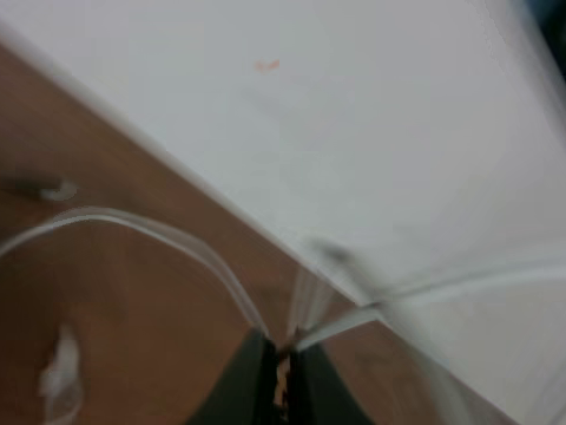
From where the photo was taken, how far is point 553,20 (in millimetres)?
346

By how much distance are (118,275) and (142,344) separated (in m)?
0.063

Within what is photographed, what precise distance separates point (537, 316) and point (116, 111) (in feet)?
2.355

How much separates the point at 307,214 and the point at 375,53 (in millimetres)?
213

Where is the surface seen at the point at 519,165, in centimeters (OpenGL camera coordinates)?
(27.9, 5.5, -44.9)

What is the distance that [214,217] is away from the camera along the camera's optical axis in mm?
475

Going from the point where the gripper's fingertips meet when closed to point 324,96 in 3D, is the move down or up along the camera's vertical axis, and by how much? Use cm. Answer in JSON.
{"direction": "up", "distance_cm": 15.4}

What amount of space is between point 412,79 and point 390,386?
44.4 centimetres

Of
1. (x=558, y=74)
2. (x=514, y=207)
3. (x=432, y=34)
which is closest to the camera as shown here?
(x=432, y=34)

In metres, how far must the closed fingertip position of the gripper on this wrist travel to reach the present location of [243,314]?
0.340

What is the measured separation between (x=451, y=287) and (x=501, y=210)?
0.161 m

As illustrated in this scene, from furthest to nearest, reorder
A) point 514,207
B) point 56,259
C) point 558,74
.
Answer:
point 514,207 → point 558,74 → point 56,259

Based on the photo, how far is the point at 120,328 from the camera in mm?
309

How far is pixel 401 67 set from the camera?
0.375m

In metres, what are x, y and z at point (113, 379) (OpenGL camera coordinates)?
(-0.126, -0.124, -0.283)

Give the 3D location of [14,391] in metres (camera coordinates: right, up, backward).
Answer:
(-0.166, -0.111, -0.235)

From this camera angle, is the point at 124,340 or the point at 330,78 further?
the point at 330,78

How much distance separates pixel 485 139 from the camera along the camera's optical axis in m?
0.427

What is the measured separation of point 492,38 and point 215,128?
0.287m

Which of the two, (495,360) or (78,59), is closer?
(78,59)

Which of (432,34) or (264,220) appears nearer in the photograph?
(432,34)

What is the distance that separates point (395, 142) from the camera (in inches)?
16.94

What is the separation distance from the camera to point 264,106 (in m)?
0.404

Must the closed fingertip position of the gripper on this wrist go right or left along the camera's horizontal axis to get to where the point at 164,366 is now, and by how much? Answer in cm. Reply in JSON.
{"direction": "left", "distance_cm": 9.8}

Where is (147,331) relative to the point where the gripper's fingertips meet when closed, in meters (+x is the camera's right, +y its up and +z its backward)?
(-0.114, -0.067, -0.230)

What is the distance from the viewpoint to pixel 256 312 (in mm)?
442

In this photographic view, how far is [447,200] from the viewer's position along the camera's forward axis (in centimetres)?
48.4
